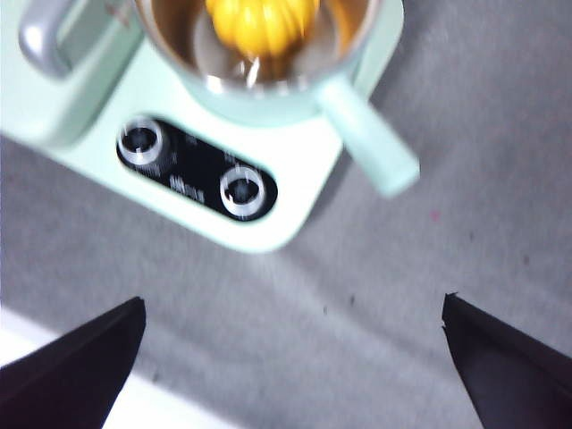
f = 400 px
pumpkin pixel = 261,25
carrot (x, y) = not found
